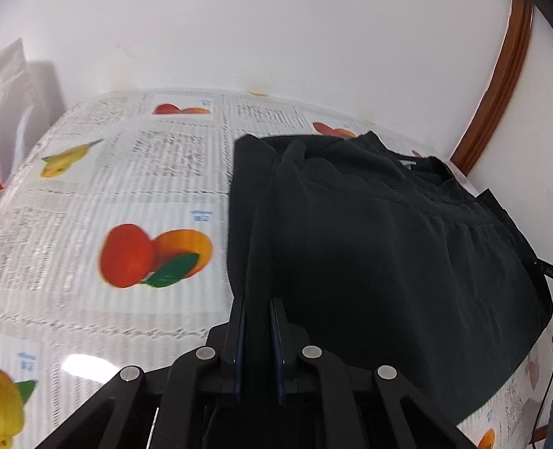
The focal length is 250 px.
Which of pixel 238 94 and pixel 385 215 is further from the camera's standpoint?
pixel 238 94

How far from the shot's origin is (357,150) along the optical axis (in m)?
0.26

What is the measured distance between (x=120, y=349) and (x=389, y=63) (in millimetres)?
578

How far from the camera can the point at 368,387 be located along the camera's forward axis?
6.0 centimetres

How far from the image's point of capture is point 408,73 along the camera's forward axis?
0.40m

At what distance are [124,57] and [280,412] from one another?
484 millimetres

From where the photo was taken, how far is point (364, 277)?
0.492 feet

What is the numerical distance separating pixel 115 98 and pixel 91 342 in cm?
36.3

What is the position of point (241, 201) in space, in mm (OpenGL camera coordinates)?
(-26, 17, -181)

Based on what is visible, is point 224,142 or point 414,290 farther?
point 224,142

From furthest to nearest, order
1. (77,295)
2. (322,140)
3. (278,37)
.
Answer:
(278,37) > (322,140) > (77,295)

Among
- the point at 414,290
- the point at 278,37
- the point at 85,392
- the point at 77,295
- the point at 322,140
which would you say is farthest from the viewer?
the point at 278,37

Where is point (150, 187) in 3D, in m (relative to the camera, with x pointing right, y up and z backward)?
(-0.106, 0.033, -0.186)

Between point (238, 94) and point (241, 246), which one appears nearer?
point (241, 246)

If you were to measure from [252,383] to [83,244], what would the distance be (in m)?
0.15

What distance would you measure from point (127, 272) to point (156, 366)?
63 millimetres

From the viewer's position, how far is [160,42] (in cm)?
28.1

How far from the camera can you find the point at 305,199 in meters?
0.18

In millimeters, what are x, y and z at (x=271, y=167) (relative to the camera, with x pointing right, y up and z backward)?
(-4, 48, -202)

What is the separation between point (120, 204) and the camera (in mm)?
166

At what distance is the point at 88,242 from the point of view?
0.448ft

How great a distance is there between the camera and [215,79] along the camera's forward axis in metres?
0.36

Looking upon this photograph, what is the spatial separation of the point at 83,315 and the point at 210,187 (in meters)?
0.14
